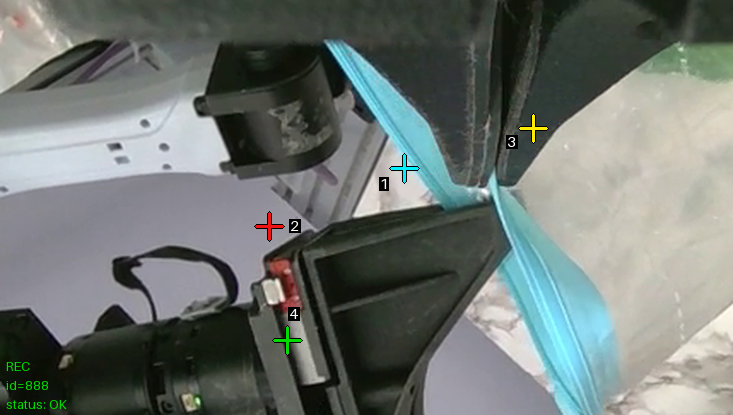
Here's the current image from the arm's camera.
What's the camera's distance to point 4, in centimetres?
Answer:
roughly 27.1 cm
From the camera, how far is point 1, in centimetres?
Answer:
roughly 64.3 cm
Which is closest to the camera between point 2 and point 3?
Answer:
point 3
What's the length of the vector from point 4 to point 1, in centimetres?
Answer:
roughly 38.6 cm
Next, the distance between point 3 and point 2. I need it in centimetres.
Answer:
roughly 69.7 cm
